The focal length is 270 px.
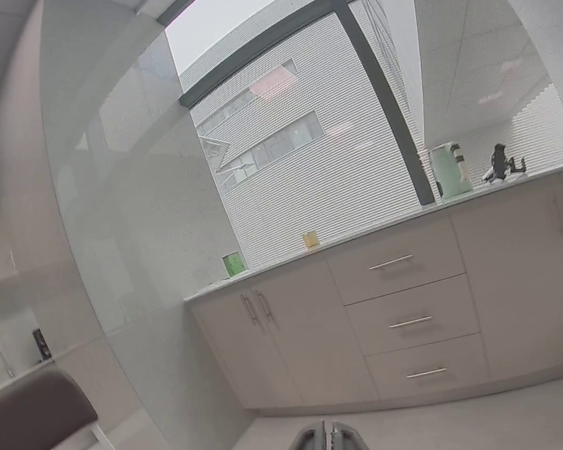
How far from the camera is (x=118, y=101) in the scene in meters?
1.435

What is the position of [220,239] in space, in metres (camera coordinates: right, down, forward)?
(-0.381, 0.083, 1.732)

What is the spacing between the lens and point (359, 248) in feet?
2.954

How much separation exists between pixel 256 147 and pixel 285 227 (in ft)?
1.700

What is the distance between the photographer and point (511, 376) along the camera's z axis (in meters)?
0.655

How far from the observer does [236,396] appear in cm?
130.5

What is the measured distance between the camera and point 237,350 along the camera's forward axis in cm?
124.2

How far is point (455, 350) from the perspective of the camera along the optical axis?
29.91 inches

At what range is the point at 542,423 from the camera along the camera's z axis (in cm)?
47.8

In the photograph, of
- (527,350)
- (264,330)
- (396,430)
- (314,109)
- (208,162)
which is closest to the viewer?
(527,350)

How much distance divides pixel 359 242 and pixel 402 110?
2.394 ft

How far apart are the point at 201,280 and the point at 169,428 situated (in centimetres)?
76.7

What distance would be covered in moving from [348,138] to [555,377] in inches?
56.64

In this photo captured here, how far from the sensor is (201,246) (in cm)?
158.5

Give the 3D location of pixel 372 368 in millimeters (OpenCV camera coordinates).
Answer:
(347, 547, 920)

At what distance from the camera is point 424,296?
2.641ft

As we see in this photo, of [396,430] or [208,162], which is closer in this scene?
[396,430]

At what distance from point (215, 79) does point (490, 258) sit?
5.985 ft

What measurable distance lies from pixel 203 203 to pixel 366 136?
3.372 feet

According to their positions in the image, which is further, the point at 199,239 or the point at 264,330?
the point at 199,239

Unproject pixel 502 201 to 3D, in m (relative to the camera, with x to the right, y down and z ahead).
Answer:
(0.643, -0.099, 0.662)

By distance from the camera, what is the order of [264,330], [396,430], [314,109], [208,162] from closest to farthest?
[396,430] → [264,330] → [314,109] → [208,162]

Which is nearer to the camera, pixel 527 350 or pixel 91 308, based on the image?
pixel 527 350
